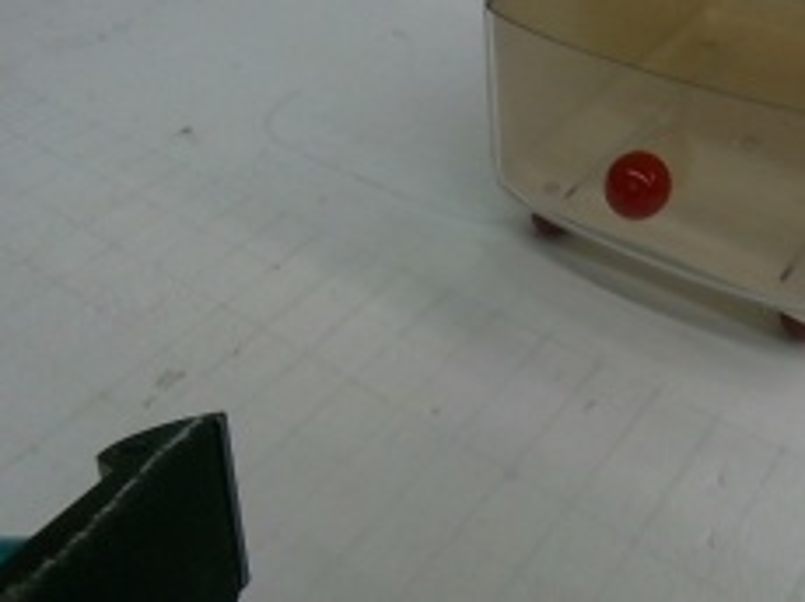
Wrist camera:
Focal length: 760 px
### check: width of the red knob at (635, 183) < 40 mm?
Yes.

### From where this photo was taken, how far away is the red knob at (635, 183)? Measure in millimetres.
193 mm.

